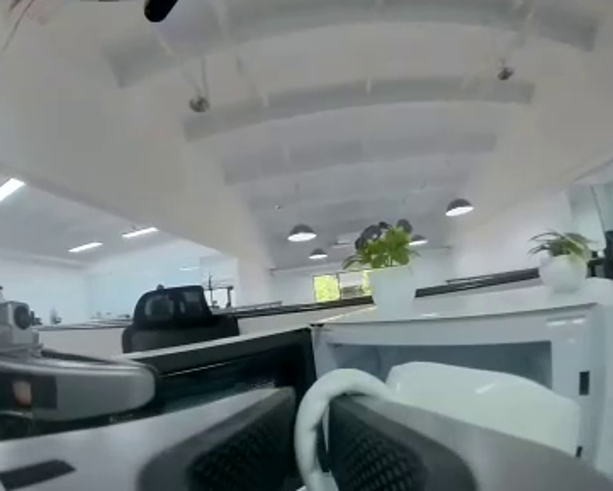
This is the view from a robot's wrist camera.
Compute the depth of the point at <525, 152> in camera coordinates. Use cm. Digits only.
336
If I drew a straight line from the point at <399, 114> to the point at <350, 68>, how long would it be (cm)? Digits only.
119
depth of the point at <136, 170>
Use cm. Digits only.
279
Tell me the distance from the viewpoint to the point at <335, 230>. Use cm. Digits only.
606
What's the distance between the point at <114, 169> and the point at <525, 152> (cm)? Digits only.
586
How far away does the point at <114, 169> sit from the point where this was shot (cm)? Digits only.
243
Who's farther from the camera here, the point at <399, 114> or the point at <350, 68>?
point at <399, 114>
